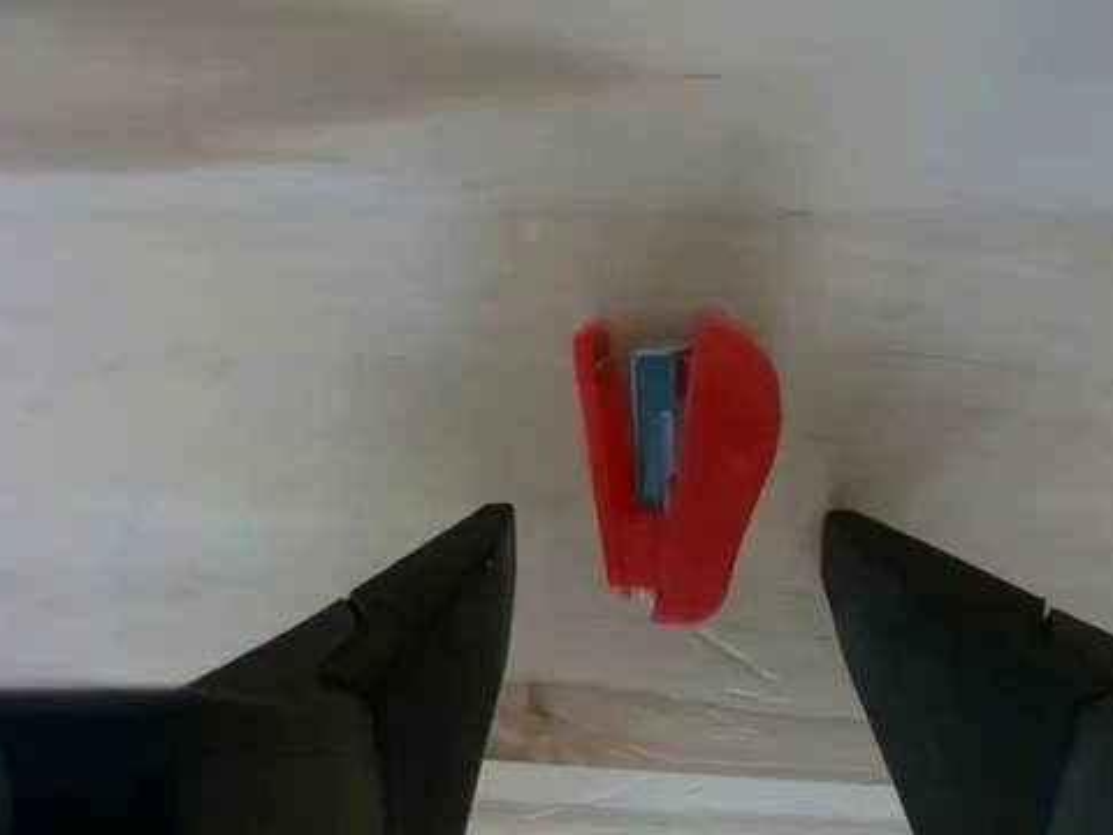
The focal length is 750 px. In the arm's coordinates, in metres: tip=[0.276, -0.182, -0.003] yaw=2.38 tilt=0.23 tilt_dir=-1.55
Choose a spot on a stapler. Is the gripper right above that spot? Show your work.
Stapler: pixel (673, 472)
Going straight down, the gripper lands at: (685, 555)
Error right in the image ~ -0.001 m
Error up in the image ~ 0.016 m
Image right, in the arm's axes = (cos(yaw), sin(yaw)) = (cos(2.38), sin(2.38)) = (-0.724, 0.690)
Image up, in the arm's axes = (-sin(yaw), cos(yaw)) = (-0.690, -0.724)
Move = error right * image right + error up * image up = -0.001 * (-0.724, 0.690) + 0.016 * (-0.690, -0.724) = (-0.010, -0.012) m
Goal = tip + move = (0.276, -0.182) + (-0.010, -0.012) = (0.266, -0.194) m
Length of the move = sqrt((-0.010)**2 + (-0.012)**2) = 0.016 m
Lined up (within 0.02 m)? 0.016 < 0.02, so yes
